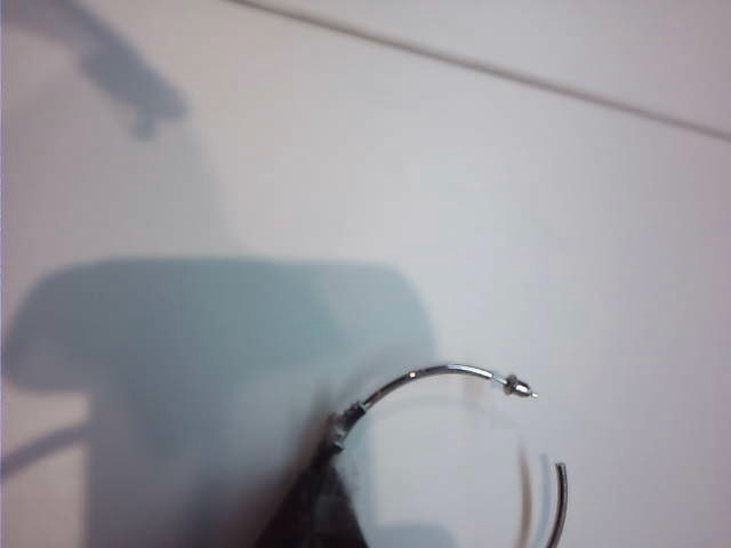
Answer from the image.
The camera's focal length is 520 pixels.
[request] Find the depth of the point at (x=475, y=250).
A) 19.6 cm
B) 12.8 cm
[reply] B
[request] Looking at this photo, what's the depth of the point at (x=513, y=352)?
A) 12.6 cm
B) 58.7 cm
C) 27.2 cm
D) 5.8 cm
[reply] A
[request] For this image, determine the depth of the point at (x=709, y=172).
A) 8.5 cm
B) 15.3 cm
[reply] B
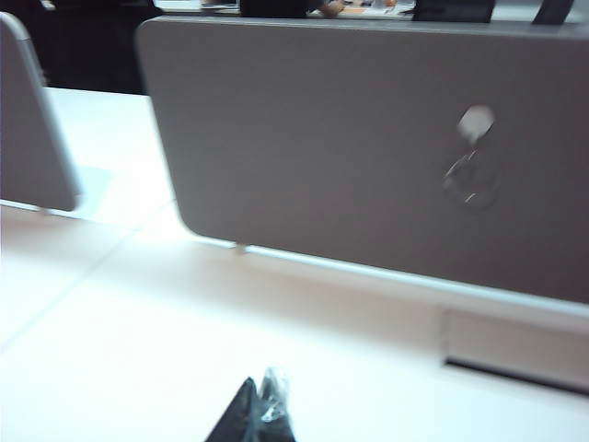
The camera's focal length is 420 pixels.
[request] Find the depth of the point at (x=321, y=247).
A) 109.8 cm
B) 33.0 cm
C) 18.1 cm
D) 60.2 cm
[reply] D
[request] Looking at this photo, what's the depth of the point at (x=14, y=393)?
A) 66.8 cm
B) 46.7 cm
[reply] B
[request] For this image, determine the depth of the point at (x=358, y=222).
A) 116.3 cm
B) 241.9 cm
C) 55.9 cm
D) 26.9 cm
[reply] C
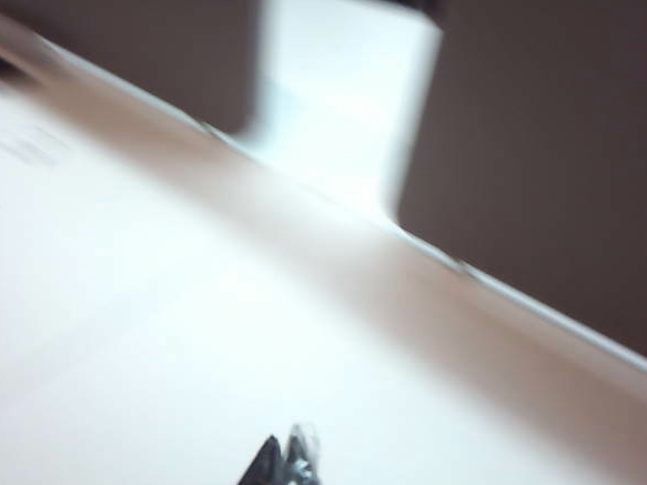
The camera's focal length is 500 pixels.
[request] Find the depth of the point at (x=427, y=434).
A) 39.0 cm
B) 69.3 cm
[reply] A
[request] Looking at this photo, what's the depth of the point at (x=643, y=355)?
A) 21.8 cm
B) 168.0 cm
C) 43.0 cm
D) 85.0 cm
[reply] C
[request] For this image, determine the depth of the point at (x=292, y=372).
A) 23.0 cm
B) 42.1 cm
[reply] B
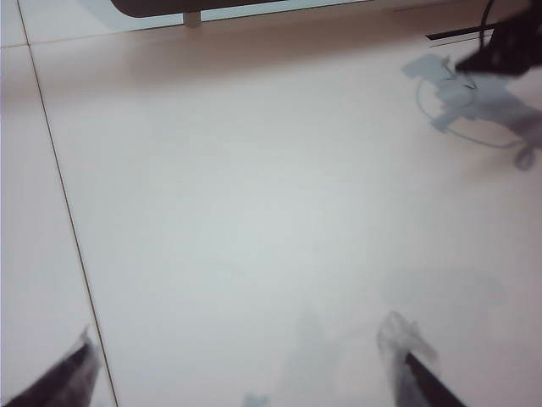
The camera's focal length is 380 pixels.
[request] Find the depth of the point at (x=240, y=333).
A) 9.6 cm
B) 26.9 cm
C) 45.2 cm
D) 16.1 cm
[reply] B
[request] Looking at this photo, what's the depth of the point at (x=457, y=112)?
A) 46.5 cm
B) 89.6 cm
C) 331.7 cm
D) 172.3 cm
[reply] A
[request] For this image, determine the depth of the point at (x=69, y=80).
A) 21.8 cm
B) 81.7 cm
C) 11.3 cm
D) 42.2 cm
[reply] D
